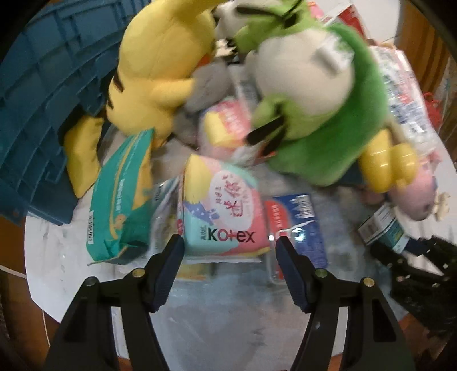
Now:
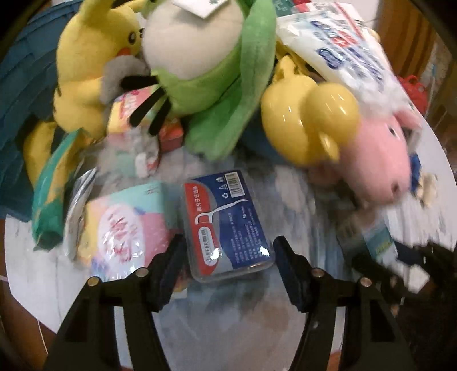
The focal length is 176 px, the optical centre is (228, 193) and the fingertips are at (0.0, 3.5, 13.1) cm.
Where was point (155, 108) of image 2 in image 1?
[274, 133]
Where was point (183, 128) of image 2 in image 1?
[276, 150]
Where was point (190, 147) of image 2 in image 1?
[278, 166]
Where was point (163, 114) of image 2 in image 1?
[278, 138]
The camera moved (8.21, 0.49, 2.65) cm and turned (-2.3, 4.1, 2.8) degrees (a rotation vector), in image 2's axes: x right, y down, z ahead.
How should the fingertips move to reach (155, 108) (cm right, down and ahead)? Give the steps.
In image 1: (274, 133)
Lens distortion: too large to triangulate
Estimated depth ≈ 11.7 cm
Right of the camera ≈ -5.6 cm
Down from the camera ≈ -6.6 cm
Offset = (right, down, depth) − fingertips = (-5.6, -6.6, 11.7) − (0.0, 3.5, 13.1) = (-5.6, -10.1, -1.4) cm
Between the fingers? no
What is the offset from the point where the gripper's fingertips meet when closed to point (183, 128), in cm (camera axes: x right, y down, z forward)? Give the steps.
In image 1: (276, 150)
Lens distortion: small
Without the rotation = (276, 150) rotated by (2.3, -4.1, -2.8) degrees = (261, 141)
Parallax in x = 261 − 183 = 78 px
Pixels from centre = 261 − 228 = 33 px
Depth = (focal length × move right − pixels from centre × move ahead) / parallax = (176 × 8.21 − 33 × 2.65) / 78 = (1444.96 − 87.45) / 78 = 1357.51 / 78 = 17.4 cm
Right of the camera ≈ -4.7 cm
Down from the camera ≈ -6.9 cm
Offset = (right, down, depth) − fingertips = (-4.7, -6.9, 17.4) − (0.0, 3.5, 13.1) = (-4.7, -10.4, 4.3) cm
Between the fingers? no
